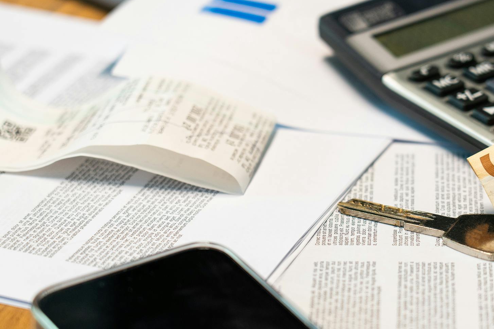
The calculator lcd display or the key blade seen at x=397, y=217, which one's closer? -> the key blade
Please tell me how long the key blade seen at x=397, y=217 is. (Unit: centimetres) -> 3.5 cm
